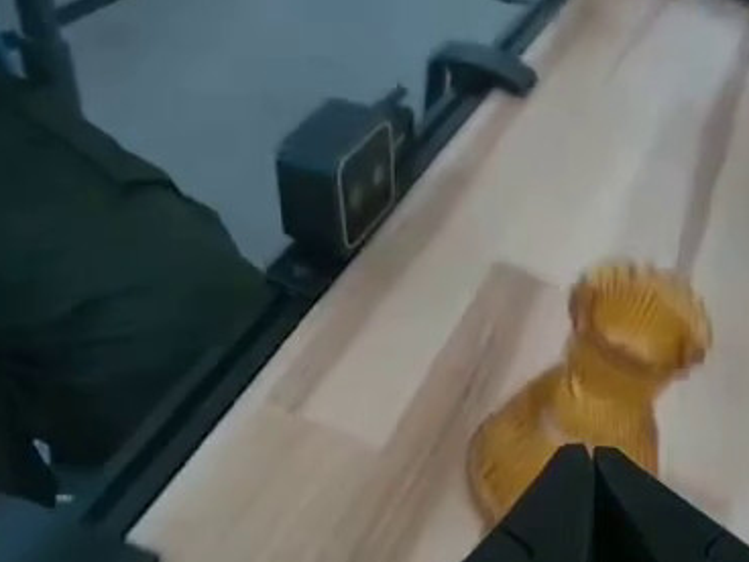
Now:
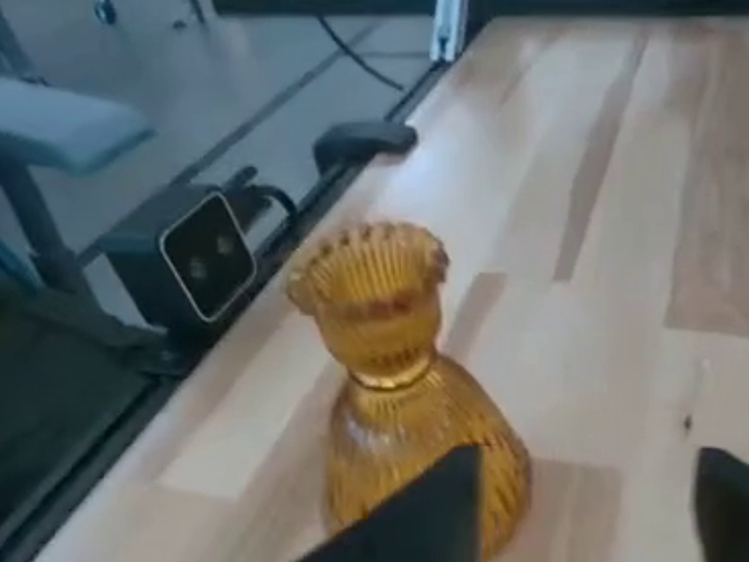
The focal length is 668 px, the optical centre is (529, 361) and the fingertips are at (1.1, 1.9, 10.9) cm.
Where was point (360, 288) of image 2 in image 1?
[622, 327]
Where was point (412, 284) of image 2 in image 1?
[667, 347]
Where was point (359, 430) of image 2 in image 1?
[556, 433]
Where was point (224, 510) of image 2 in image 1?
[369, 454]
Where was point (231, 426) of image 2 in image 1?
[369, 365]
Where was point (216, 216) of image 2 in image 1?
[380, 145]
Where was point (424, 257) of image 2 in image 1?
[689, 332]
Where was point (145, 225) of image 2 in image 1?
[326, 147]
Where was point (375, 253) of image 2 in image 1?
[643, 302]
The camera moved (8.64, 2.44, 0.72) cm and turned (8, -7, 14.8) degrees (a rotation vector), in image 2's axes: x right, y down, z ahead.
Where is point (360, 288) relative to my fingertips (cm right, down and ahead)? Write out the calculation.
Match in image 1: (622, 327)
Lens distortion: small
Corrected for the turn = (622, 327) rotated by (-8, 7, -14.8) degrees = (706, 386)
Parallax in x = 706 - 360 = 346 px
Pixels from centre = 706 - 529 = 177 px
Depth = (focal length · move right - pixels from centre · move ahead) / parallax = (668 · 8.64 - 177 · 0.72) / 346 = (5771.52 - 127.44) / 346 = 5644.08 / 346 = 16.3 cm
Right of the camera = (x - centre x) · depth / focal length = (360 - 529) · 16.3 / 668 = -4.1 cm
Down from the camera = (y - centre y) · depth / focal length = (288 - 361) · 16.3 / 668 = -1.8 cm
From the fingertips = (right, down, depth) - fingertips = (-4.1, -1.8, 16.3) - (1.1, 1.9, 10.9) = (-5.2, -3.7, 5.4) cm
Between the fingers? no
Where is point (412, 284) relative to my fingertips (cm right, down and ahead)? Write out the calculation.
Match in image 1: (667, 347)
Lens distortion: small
Corrected for the turn = (667, 347) rotated by (-8, 7, -14.8) degrees = (758, 394)
Parallax in x = 758 - 412 = 346 px
Pixels from centre = 758 - 529 = 229 px
Depth = (focal length · move right - pixels from centre · move ahead) / parallax = (668 · 8.64 - 229 · 0.72) / 346 = (5771.52 - 164.88) / 346 = 5606.64 / 346 = 16.2 cm
Right of the camera = (x - centre x) · depth / focal length = (412 - 529) · 16.2 / 668 = -2.8 cm
Down from the camera = (y - centre y) · depth / focal length = (284 - 361) · 16.2 / 668 = -1.9 cm
From the fingertips = (right, down, depth) - fingertips = (-2.8, -1.9, 16.2) - (1.1, 1.9, 10.9) = (-3.9, -3.8, 5.3) cm
Between the fingers? no
